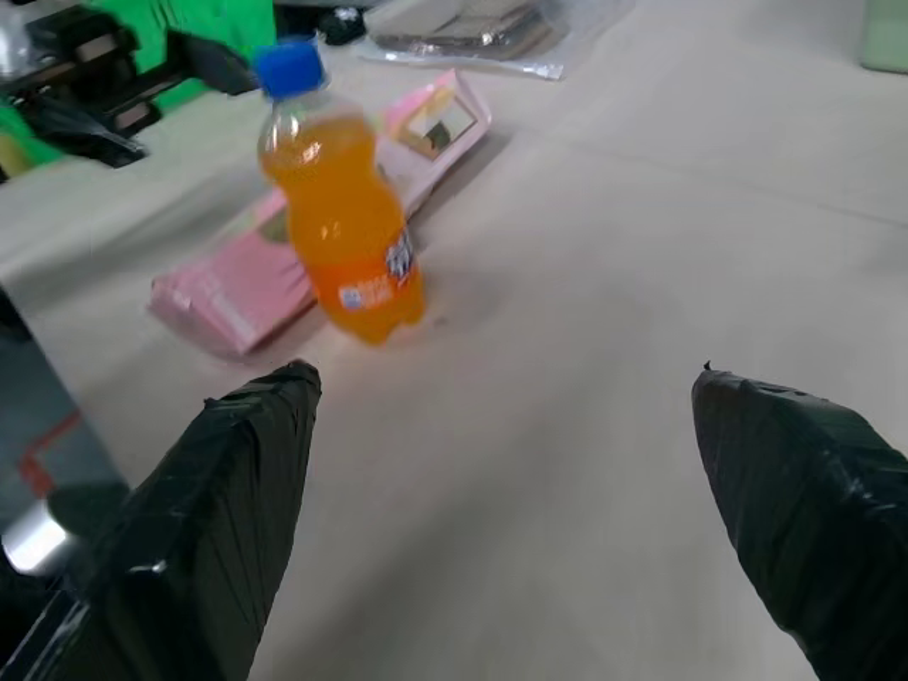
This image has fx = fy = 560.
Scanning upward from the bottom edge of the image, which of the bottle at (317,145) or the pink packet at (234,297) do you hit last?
The bottle.
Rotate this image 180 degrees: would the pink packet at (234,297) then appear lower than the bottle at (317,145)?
No.
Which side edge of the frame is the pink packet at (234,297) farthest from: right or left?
Right.
